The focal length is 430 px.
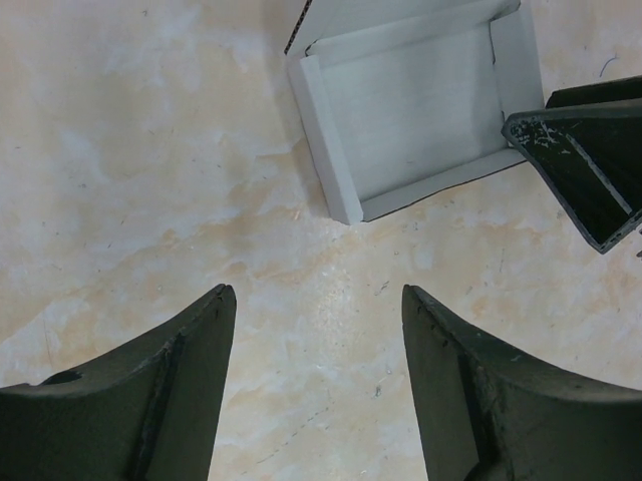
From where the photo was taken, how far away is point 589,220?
0.634ft

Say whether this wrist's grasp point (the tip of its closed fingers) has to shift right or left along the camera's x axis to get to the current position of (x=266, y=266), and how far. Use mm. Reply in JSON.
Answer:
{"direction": "left", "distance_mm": 27}

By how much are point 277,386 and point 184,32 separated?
183 millimetres

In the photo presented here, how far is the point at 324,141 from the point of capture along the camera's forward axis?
20.1cm

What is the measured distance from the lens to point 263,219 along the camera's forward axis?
22.0cm

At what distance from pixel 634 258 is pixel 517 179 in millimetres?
132

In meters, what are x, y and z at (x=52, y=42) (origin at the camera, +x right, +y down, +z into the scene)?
(-0.111, -0.082, 0.177)

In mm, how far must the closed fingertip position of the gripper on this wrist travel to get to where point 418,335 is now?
39

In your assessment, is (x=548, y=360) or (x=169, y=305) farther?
(x=548, y=360)

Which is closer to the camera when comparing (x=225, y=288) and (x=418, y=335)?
(x=418, y=335)

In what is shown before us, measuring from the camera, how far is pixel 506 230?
276 mm

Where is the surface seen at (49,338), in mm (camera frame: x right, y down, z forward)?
(-123, 44, 193)

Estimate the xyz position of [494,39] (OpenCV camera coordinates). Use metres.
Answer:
(0.101, -0.117, 0.252)

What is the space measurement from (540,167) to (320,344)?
0.478 ft

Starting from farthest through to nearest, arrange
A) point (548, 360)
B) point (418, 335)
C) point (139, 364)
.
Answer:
point (548, 360)
point (418, 335)
point (139, 364)

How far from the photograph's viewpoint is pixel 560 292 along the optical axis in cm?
30.1

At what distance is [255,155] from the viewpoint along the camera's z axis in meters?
0.21

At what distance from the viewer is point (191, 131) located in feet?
0.66

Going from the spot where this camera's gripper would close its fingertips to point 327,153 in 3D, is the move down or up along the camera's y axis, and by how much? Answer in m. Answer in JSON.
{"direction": "up", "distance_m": 0.060}

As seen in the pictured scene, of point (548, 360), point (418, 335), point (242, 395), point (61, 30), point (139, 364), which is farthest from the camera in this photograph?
point (548, 360)

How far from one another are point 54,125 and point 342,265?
5.95 inches

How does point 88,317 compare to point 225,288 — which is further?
point 88,317

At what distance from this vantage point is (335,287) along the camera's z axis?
0.786ft

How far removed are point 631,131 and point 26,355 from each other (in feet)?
0.90

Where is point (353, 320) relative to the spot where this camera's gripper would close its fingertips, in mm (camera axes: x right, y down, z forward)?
(20, 26, 98)

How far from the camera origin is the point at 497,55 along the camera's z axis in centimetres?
25.4

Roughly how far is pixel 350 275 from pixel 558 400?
0.619ft
